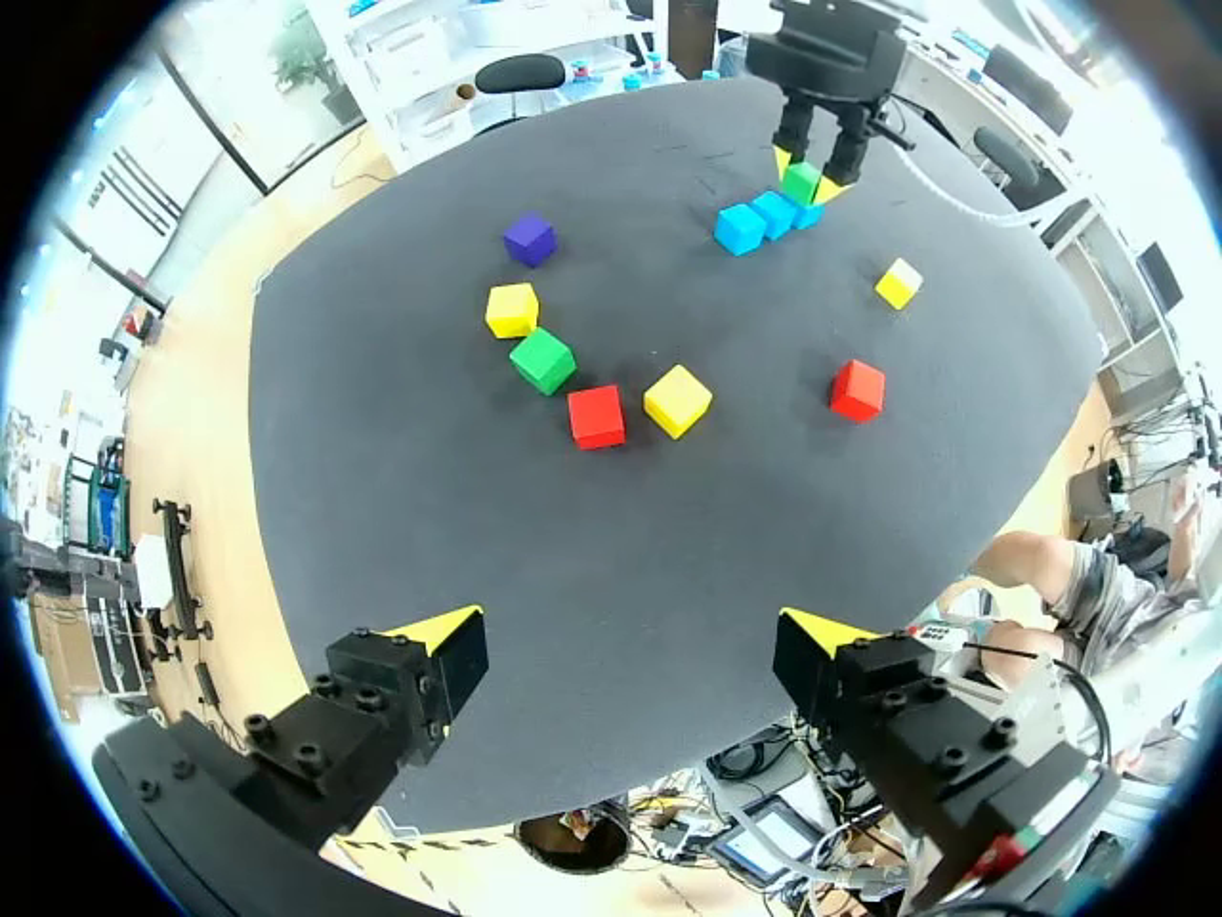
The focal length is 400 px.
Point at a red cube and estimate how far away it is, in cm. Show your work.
Position in the image: (596, 415)
Opposite edges: (591, 390), (601, 445)
Size in the image = √((601 − 591)² + (445 − 390)²) = 56 px
Physical size ≈ 3.4 cm
Distance = focal length × physical size / size in the image = 400 × 3.4 / 56 = 24.3 cm
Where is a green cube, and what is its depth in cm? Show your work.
Position in the image: (541, 358)
Opposite edges: (526, 377), (561, 342)
Size in the image = √((561 − 526)² + (377 − 342)²) = 49 px
Physical size ≈ 3.2 cm
Distance = focal length × physical size / size in the image = 400 × 3.2 / 49 = 26.1 cm
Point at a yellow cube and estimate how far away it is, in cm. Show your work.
Position in the image: (676, 400)
Opposite edges: (656, 421), (697, 380)
Size in the image = √((697 − 656)² + (421 − 380)²) = 58 px
Physical size ≈ 3.6 cm
Distance = focal length × physical size / size in the image = 400 × 3.6 / 58 = 24.8 cm
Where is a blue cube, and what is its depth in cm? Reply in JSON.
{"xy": [739, 228], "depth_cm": 27.3}
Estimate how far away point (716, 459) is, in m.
0.262
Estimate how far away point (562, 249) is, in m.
0.306
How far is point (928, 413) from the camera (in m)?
0.265
